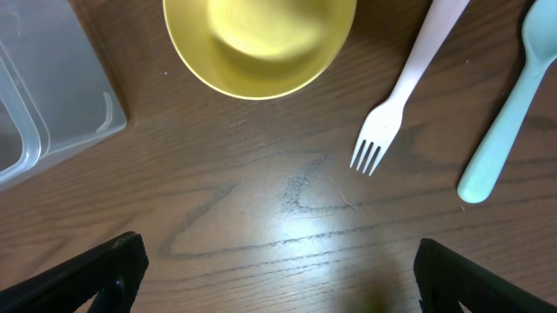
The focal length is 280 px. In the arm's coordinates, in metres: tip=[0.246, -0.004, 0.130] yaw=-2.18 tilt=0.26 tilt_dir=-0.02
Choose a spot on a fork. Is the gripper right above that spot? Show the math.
Fork: pixel (396, 103)
Where the gripper would land: (302, 161)
Gap right in the picture ≈ 0.068 m
Gap up in the picture ≈ 0.047 m
Picture right, in the arm's axes = (cos(yaw), sin(yaw)) = (cos(-2.18), sin(-2.18)) = (-0.572, -0.820)
Picture up, in the arm's axes = (-sin(yaw), cos(yaw)) = (0.820, -0.572)
Move = gap right · picture right + gap up · picture up = 0.068 · (-0.572, -0.820) + 0.047 · (0.820, -0.572) = (0.000, -0.083) m
New position = tip + move = (0.246, -0.004) + (0.000, -0.083) = (0.246, -0.087) m
Length of the move = √(0.000² + (-0.083)²) = 0.083 m
Lined up (within 0.02 m)? 0.083 ≥ 0.02, so no
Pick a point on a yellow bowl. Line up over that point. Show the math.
Yellow bowl: pixel (259, 43)
Where the gripper would land: (302, 161)
Gap right in the picture ≈ -0.035 m
Gap up in the picture ≈ 0.092 m
Picture right, in the arm's axes = (cos(yaw), sin(yaw)) = (cos(-2.18), sin(-2.18)) = (-0.572, -0.820)
Picture up, in the arm's axes = (-sin(yaw), cos(yaw)) = (0.820, -0.572)
Move = gap right · picture right + gap up · picture up = -0.035 · (-0.572, -0.820) + 0.092 · (0.820, -0.572) = (0.095, -0.024) m
New position = tip + move = (0.246, -0.004) + (0.095, -0.024) = (0.341, -0.028) m
Length of the move = √(0.095² + (-0.024)²) = 0.098 m
Lined up before the move (within 0.02 m)? 0.098 ≥ 0.02, so no
